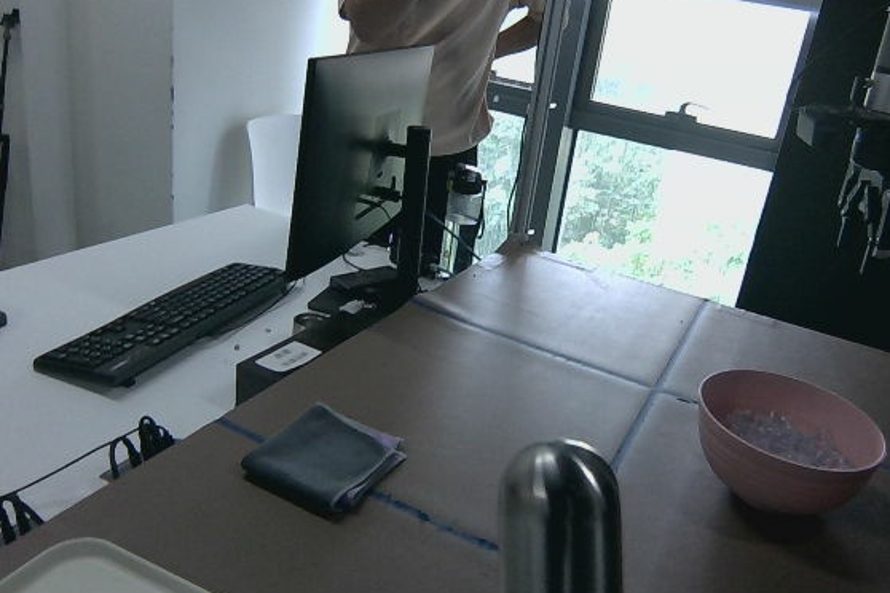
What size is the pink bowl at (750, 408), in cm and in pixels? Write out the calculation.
Actual span ≈ 19.4 cm
Opposite edges: (699, 430), (880, 460)
Span in pixels = √((880 − 699)² + (460 − 430)²) = 183 px
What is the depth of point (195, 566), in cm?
61.5
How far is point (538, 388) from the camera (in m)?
0.978
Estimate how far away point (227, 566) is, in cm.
62.0
